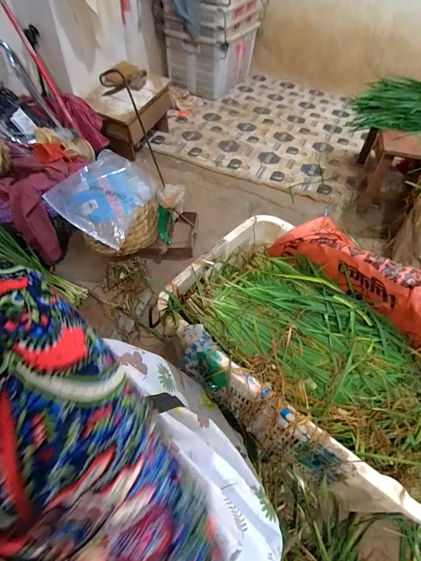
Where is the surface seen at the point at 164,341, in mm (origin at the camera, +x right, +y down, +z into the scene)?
(-157, 210, 1088)

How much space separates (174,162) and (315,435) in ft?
5.249

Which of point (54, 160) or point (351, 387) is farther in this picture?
point (54, 160)

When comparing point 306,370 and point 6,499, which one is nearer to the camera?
point 6,499

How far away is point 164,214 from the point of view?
124.8 cm

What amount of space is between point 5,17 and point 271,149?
1351 mm

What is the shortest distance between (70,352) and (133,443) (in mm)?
61

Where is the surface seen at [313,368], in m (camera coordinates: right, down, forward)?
(0.234, 0.202, 0.724)

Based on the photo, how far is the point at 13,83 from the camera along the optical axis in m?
1.359

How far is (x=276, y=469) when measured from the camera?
0.824 m

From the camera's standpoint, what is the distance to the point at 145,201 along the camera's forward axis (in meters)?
1.196

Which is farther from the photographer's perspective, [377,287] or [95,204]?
[95,204]

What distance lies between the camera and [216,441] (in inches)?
22.82

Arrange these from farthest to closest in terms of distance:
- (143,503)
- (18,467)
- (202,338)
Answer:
(202,338) → (143,503) → (18,467)

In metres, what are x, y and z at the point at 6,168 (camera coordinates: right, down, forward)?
(-0.691, -0.380, 1.075)

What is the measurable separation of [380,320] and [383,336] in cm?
4.8

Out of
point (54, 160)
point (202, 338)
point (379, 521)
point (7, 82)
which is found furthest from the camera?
point (7, 82)

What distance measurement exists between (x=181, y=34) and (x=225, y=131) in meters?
1.004

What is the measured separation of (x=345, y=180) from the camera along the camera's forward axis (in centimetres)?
166.7

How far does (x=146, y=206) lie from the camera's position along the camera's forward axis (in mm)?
1224

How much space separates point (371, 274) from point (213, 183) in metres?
1.103

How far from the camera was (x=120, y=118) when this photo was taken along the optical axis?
1594mm

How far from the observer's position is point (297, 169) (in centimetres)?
173.4
